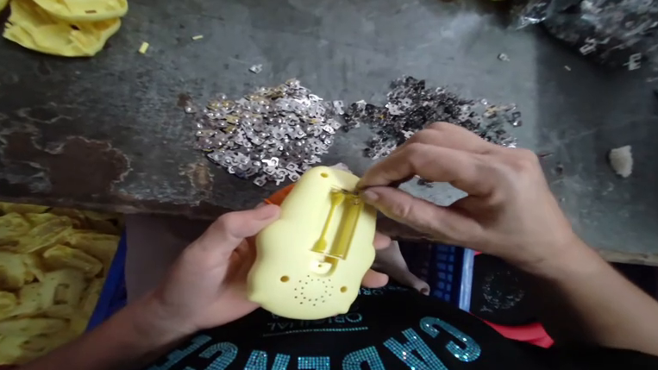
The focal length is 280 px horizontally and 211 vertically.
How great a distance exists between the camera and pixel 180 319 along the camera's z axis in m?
0.16

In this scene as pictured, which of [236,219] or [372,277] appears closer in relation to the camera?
[236,219]

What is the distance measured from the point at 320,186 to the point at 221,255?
0.08m

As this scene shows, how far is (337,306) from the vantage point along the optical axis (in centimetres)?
14.8

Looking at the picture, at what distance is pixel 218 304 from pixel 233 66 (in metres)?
0.28

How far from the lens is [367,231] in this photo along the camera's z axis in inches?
6.78

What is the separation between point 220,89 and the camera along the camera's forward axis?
0.28 meters

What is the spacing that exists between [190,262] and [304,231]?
2.56 inches

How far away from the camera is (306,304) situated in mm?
140

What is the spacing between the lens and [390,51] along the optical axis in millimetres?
319

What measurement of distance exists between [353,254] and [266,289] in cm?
5.6

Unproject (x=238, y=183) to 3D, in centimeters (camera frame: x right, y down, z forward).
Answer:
(-8.0, 0.0, 25.1)

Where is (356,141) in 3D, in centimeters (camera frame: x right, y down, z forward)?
(2.7, -5.5, 28.0)

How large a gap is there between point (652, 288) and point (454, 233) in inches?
35.77

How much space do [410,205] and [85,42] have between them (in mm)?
321

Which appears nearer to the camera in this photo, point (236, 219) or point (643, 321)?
point (236, 219)

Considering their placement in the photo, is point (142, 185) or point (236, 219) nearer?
point (236, 219)

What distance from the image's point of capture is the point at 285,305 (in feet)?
0.45

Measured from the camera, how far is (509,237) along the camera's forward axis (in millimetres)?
137

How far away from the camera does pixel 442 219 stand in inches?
5.75

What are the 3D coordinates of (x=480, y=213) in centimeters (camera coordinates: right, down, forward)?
(7.7, 1.9, 13.6)
